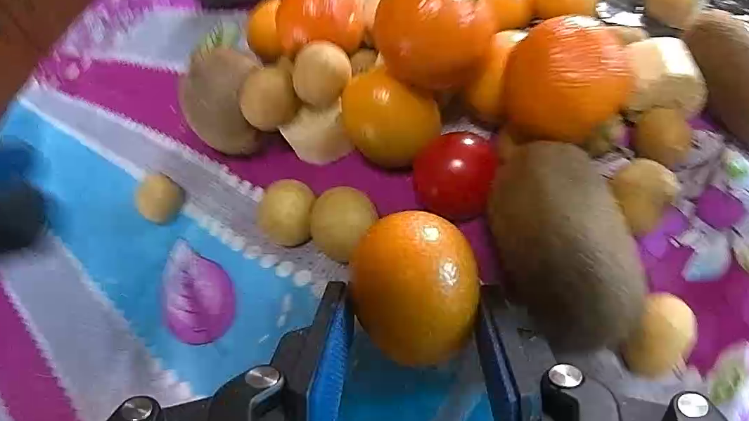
Query: If a vertical line is drawn on the image halfway between the brown fruit at (565,244) and the orange at (413,269), is the brown fruit at (565,244) to its right or left?
Result: right
Query: Imagine a barrier running down the left edge of the frame. Which would be nearer to it sideways, the orange at (413,269) or the brown fruit at (565,244)?
Result: the orange
